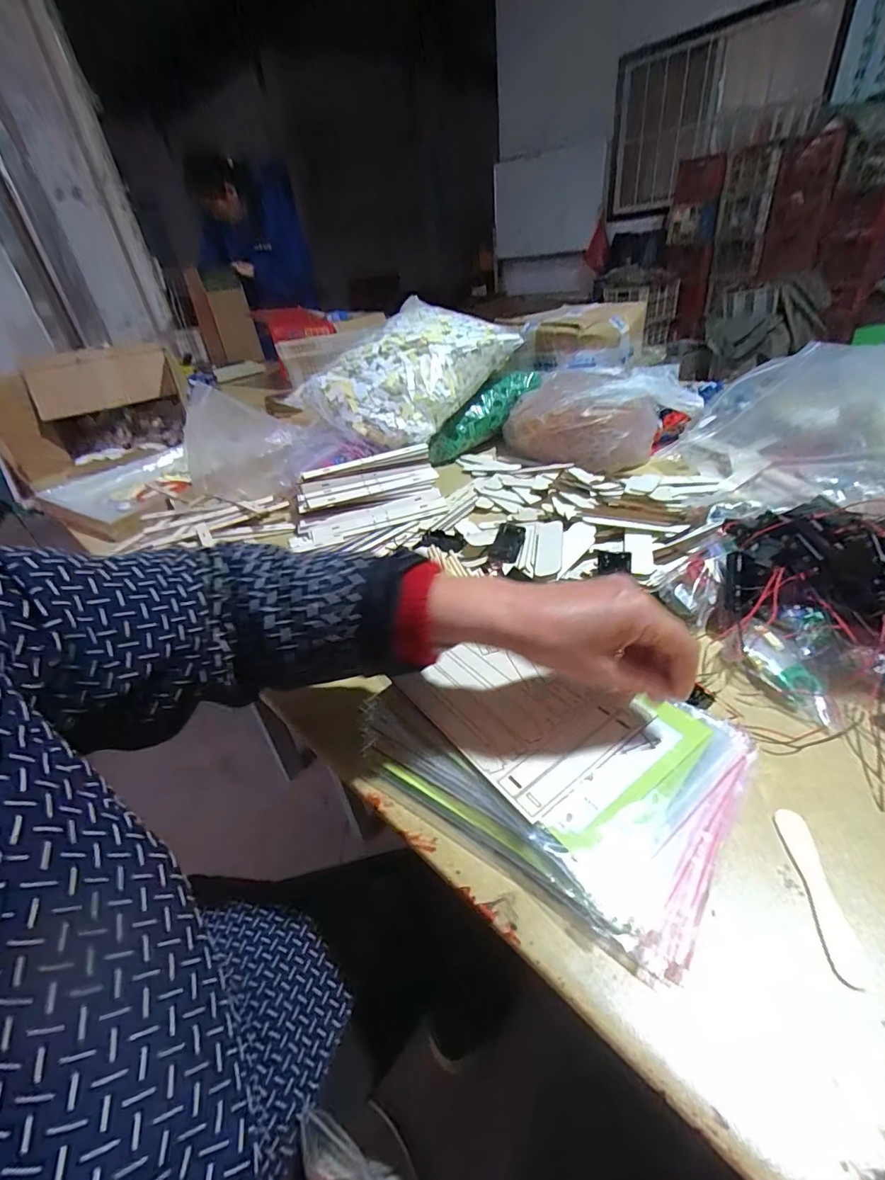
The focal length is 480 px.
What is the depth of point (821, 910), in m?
0.27
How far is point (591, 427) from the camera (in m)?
0.79
